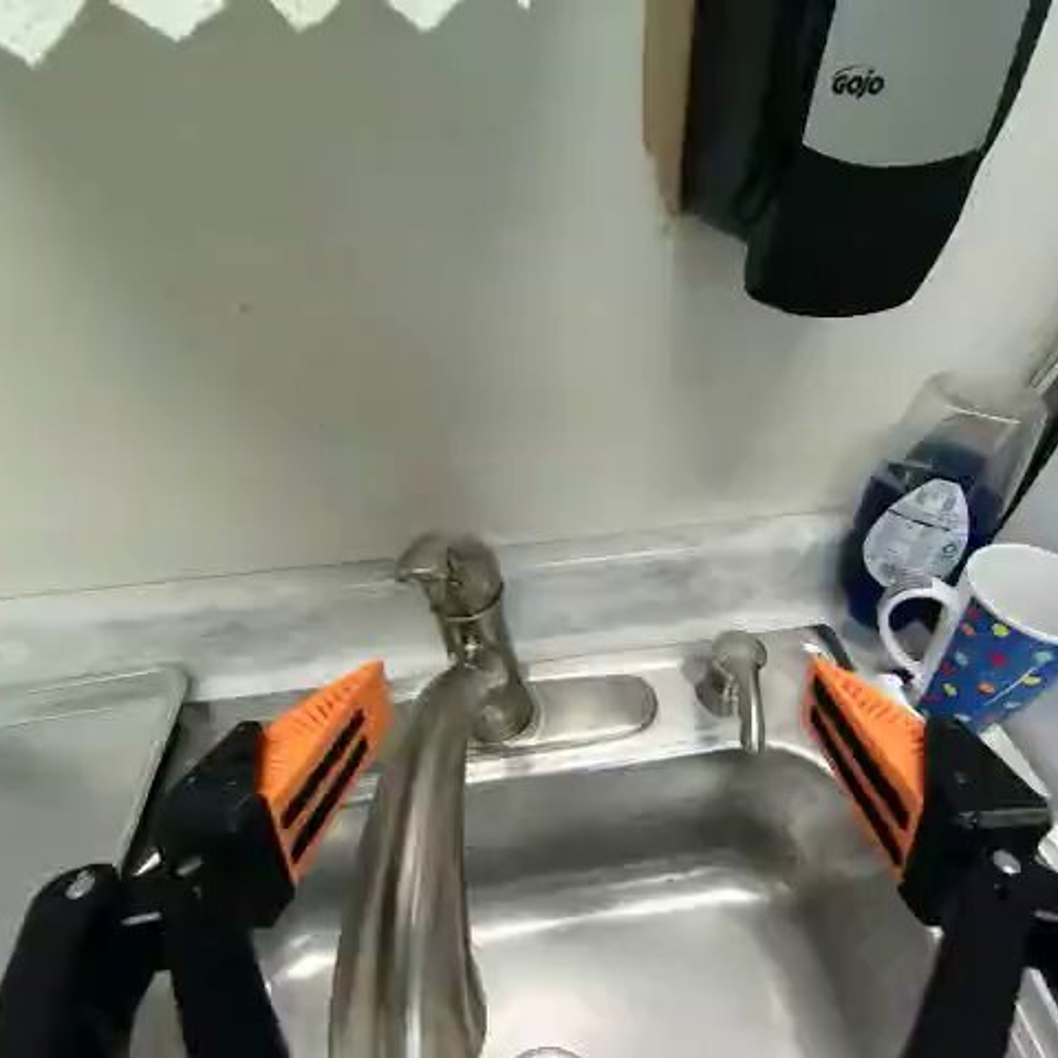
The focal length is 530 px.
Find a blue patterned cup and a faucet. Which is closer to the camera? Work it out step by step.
Blue patterned cup: at (1028, 611), depth ≈ 33.7 cm
Faucet: at (406, 997), depth ≈ 16.1 cm
Compare the depths: 16.1 < 33.7
Closer: faucet
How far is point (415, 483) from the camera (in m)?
0.390
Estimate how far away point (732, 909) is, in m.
0.497
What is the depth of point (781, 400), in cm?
38.6
